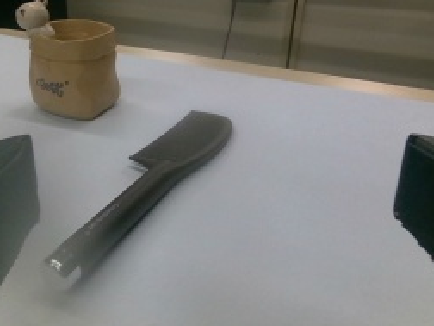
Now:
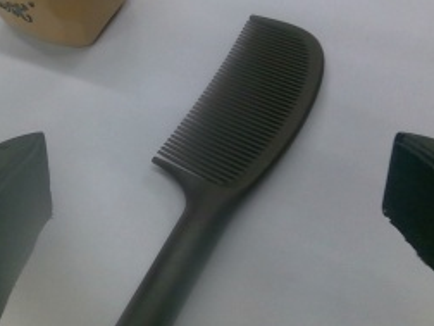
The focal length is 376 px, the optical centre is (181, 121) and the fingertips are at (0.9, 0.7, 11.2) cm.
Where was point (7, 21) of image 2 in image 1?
[40, 104]
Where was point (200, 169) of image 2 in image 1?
[157, 157]
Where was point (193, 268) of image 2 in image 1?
[150, 196]
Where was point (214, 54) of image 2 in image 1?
[169, 123]
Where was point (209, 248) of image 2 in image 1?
[160, 191]
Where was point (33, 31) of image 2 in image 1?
[59, 105]
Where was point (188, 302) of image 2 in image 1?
[145, 220]
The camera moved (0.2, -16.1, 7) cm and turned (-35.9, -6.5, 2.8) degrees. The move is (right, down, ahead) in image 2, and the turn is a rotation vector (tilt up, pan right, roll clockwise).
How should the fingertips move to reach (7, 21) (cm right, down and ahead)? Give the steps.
In image 1: (40, 104)
Lens distortion: small
With the camera's turn undone = (40, 104) rotated by (35.9, 6.5, -2.8) degrees = (51, -162)
Shift in y = -162 - 21 = -183 px
Pixels from centre = -162 - 121 = -283 px
Depth = (focal length * move down - pixels from centre * move ahead) / shift = (376 * (-16.1) - (-283) * 7) / (-183) = (-6053.6 - (-1981)) / (-183) = -4072.6 / (-183) = 22.3 cm
Right of the camera: about -10.4 cm
Down from the camera: about -6.0 cm
From the fingertips = (right, down, depth) - fingertips = (-10.4, -6.0, 22.3) - (0.9, 0.7, 11.2) = (-11.3, -6.7, 11.1) cm
If I closed now, would that point be between the fingertips? no
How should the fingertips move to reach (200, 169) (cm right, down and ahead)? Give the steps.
In image 1: (157, 157)
Lens distortion: small
With the camera's turn undone = (157, 157) rotated by (35.9, 6.5, -2.8) degrees = (196, -100)
Shift in y = -100 - 169 = -269 px
Pixels from centre = -100 - 121 = -221 px
Depth = (focal length * move down - pixels from centre * move ahead) / shift = (376 * (-16.1) - (-221) * 7) / (-269) = (-6053.6 - (-1547)) / (-269) = -4506.6 / (-269) = 16.8 cm
Right of the camera = (x - centre x) * depth / focal length = (200 - 181) * 16.8 / 376 = 0.8 cm
Down from the camera = (y - centre y) * depth / focal length = (169 - 121) * 16.8 / 376 = 2.1 cm
From the fingertips = (right, down, depth) - fingertips = (0.8, 2.1, 16.8) - (0.9, 0.7, 11.2) = (-0.1, 1.4, 5.6) cm
If I closed now, would that point be between the fingertips? no
